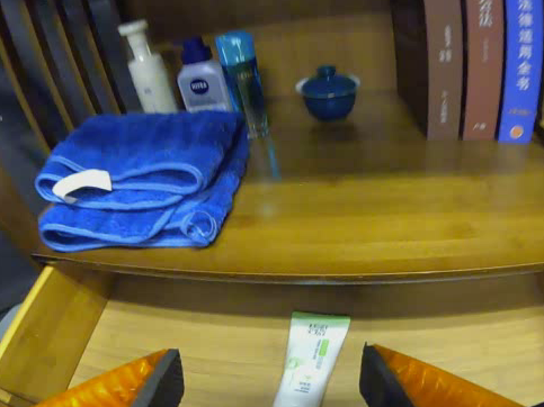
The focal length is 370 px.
Operator: Tell me the distance from the viewpoint to the folded blue towel at (145, 180).
Options: 1041 mm | 549 mm | 289 mm | 1976 mm
Robot: 289 mm
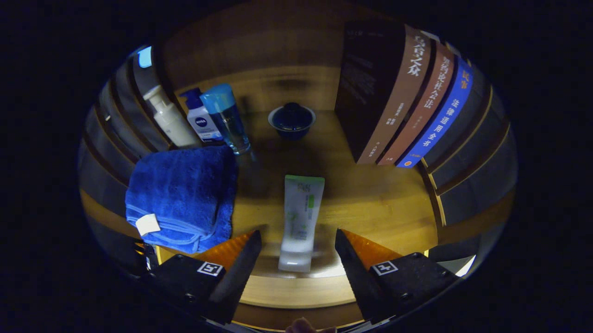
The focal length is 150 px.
Operator: Tell me the distance from the viewpoint to the spot at pixel (314, 91).
Options: 258 mm | 537 mm | 124 mm | 1117 mm
Robot: 258 mm
